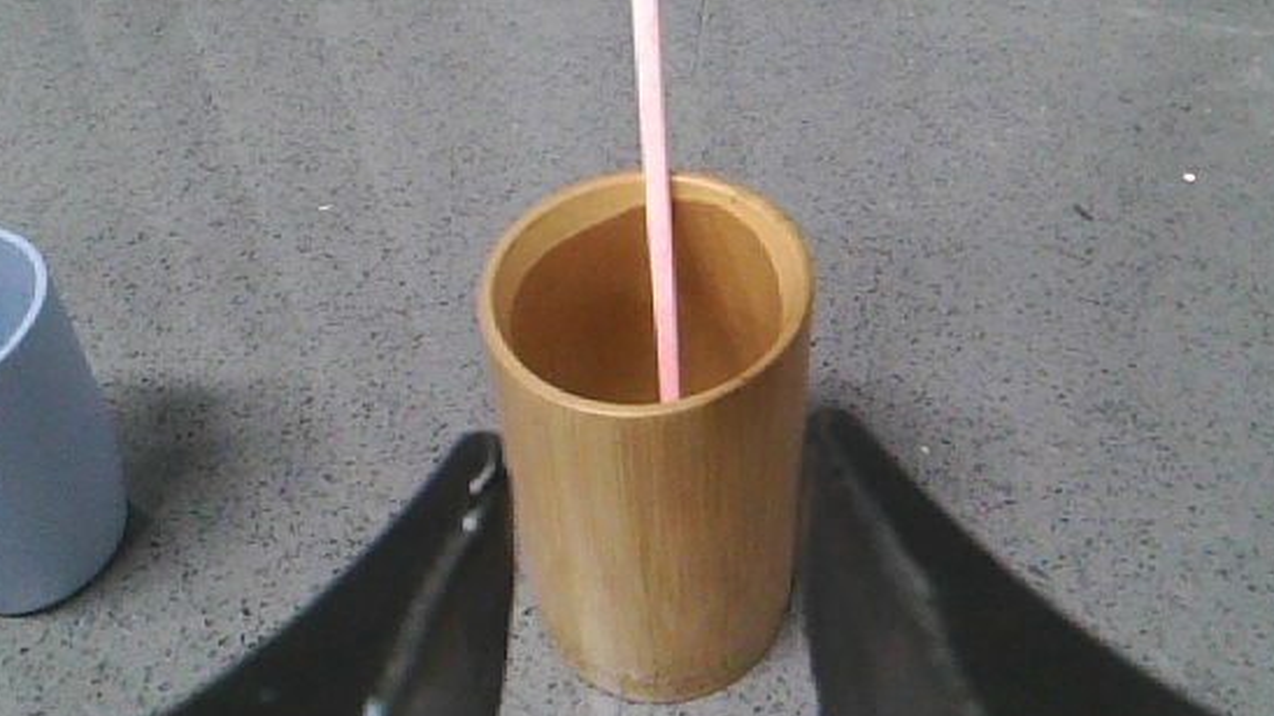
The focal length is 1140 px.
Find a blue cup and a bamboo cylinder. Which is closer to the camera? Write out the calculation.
Blue cup: at (15, 454), depth ≈ 30.9 cm
Bamboo cylinder: at (656, 510), depth ≈ 25.9 cm
Depths: 25.9 < 30.9
Answer: bamboo cylinder
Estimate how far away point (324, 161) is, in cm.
52.7
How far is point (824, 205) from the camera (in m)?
0.49
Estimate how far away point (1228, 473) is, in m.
0.38
